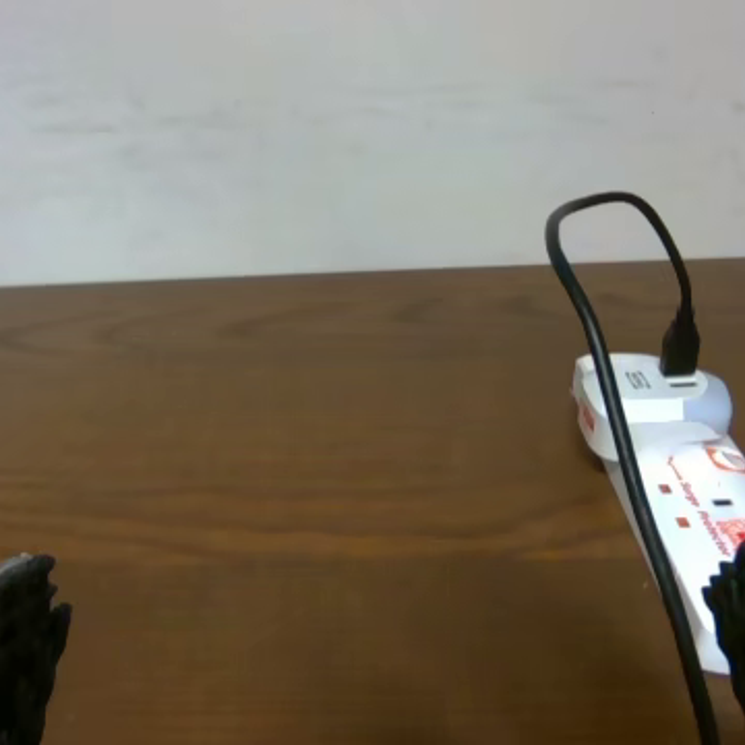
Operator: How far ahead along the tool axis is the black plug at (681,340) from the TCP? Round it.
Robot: 23 cm.
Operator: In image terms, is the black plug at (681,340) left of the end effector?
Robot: No.
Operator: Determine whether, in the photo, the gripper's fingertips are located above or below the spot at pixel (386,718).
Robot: Above.
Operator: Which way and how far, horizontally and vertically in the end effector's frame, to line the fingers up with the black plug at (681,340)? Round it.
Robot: 15 cm to the right, then 5 cm down.
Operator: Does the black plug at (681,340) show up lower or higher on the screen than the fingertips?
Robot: Higher.
